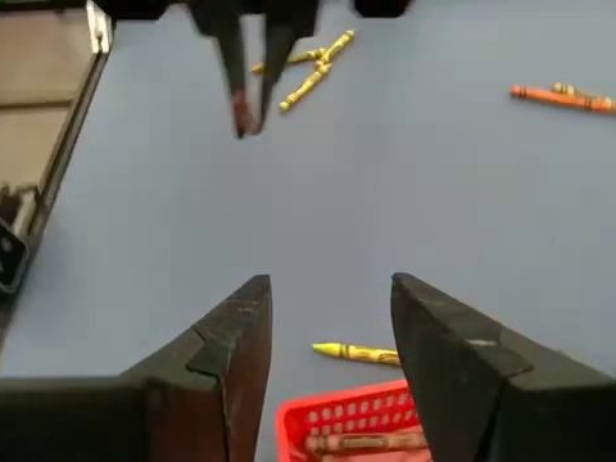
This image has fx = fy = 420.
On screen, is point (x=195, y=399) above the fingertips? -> No
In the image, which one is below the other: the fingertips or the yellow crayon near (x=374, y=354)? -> The yellow crayon near (x=374, y=354)
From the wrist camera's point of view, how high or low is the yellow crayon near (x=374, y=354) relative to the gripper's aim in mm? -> Down 117 millimeters
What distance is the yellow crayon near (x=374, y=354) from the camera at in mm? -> 275 millimeters
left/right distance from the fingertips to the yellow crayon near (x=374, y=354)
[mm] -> Right 44 millimeters
